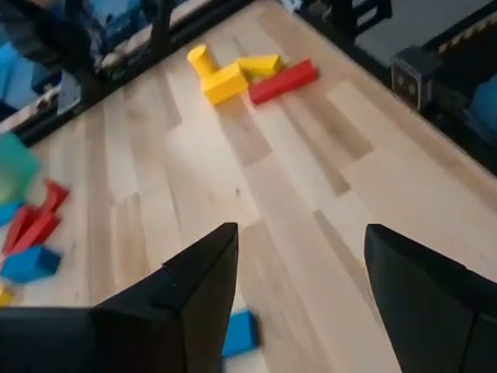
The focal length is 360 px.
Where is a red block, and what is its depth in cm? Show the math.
Position in the image: (296, 76)
Opposite edges: (250, 99), (314, 67)
Span in the image = √((314 − 250)² + (99 − 67)²) = 72 px
True span ≈ 8.9 cm
Distance from the camera = focal length × true span ÷ span in the image = 360 × 8.9 ÷ 72 = 44.5 cm
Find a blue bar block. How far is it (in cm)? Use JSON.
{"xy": [1, 214], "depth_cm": 53.7}
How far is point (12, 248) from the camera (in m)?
0.475
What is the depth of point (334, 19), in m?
0.713
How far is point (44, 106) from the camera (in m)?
0.712
